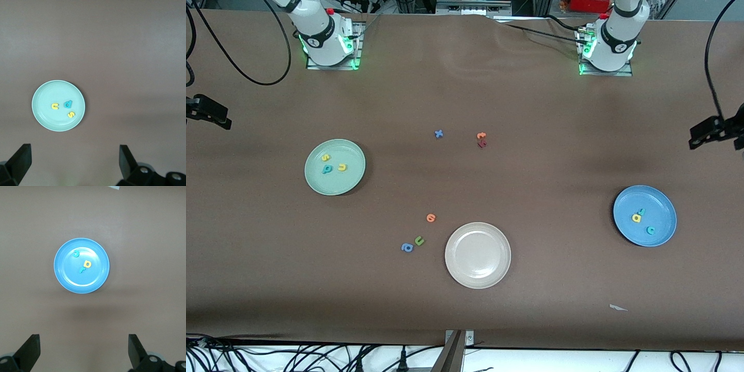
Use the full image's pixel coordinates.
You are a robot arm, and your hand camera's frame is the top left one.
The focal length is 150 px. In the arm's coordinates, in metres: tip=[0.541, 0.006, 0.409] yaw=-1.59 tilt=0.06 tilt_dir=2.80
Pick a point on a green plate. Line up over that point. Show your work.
Green plate: at (58, 106)
Going straight down, the gripper lands at: (84, 90)
Error right in the image ≈ -0.100 m
Error up in the image ≈ -0.057 m
Image right, in the arm's axes = (cos(yaw), sin(yaw)) = (cos(-1.59), sin(-1.59)) = (-0.019, -1.000)
Image up, in the arm's axes = (-sin(yaw), cos(yaw)) = (1.000, -0.019)
Move = error right × image right + error up × image up = -0.100 × (-0.019, -1.000) + (-0.057) × (1.000, -0.019) = (-0.055, 0.101) m
Target = tip + move = (0.541, 0.006) + (-0.055, 0.101) = (0.486, 0.107) m
Distance to move = √((-0.055)² + 0.101²) = 0.115 m
Lined up before the move (within 0.02 m)? 0.115 ≥ 0.02, so no
